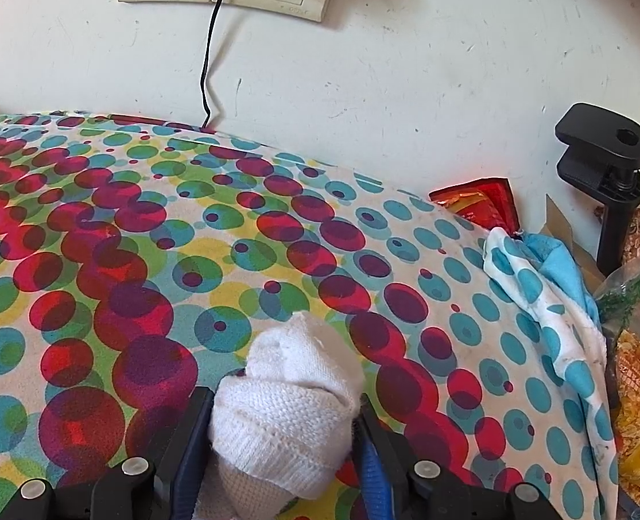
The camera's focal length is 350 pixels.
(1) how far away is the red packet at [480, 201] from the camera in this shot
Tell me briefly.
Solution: Estimated at 283 mm.
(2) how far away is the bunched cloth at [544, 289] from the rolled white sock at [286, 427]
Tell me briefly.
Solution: About 201 mm, straight-line.
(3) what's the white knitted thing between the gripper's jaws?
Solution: it looks like a rolled-up white sock.
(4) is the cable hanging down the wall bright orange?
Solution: no, the cable hanging down the wall is black.
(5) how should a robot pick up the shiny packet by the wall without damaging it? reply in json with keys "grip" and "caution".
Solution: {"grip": "pinch it gently by an edge", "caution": "don't squeeze hard, the wrapper could tear or its contents could get crushed"}
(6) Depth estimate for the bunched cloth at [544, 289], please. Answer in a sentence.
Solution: The camera is 200 mm from the bunched cloth at [544, 289].
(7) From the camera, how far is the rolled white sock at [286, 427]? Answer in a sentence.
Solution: The rolled white sock at [286, 427] sits about 77 mm away.
